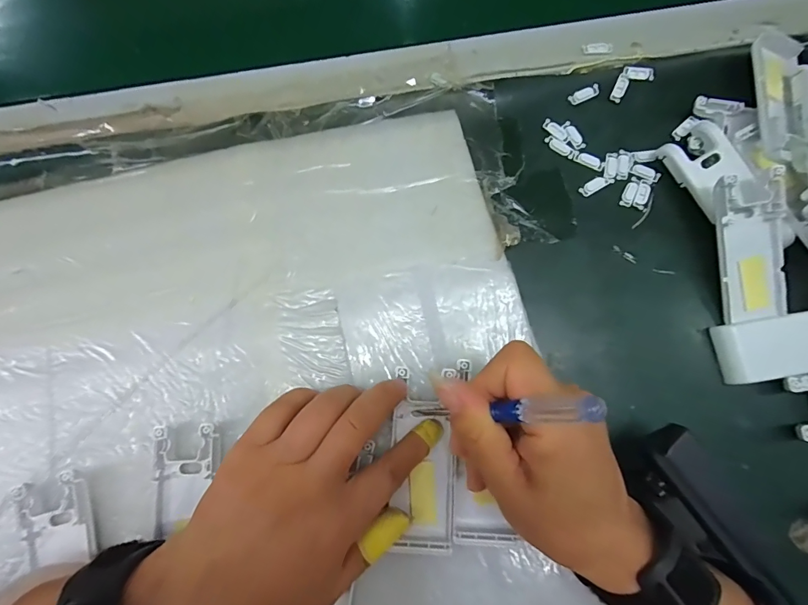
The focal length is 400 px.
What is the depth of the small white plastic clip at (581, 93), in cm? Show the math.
Edge pixels: (567, 100), (598, 86)
Real span ≈ 2.6 cm
Apparent span = sqrt((598 - 567)^2 + (100 - 86)^2) = 34 px
Distance from the camera = focal length * real span / apparent span = 400 * 2.6 / 34 = 30.6 cm
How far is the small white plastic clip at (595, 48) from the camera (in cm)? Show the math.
Edge pixels: (581, 49), (613, 48)
Real span ≈ 2.4 cm
Apparent span = sqrt((613 - 581)^2 + (49 - 48)^2) = 32 px
Distance from the camera = focal length * real span / apparent span = 400 * 2.4 / 32 = 30.0 cm
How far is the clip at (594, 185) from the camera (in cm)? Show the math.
Edge pixels: (583, 196), (613, 179)
Real span ≈ 2.5 cm
Apparent span = sqrt((613 - 583)^2 + (196 - 179)^2) = 34 px
Distance from the camera = focal length * real span / apparent span = 400 * 2.5 / 34 = 29.4 cm
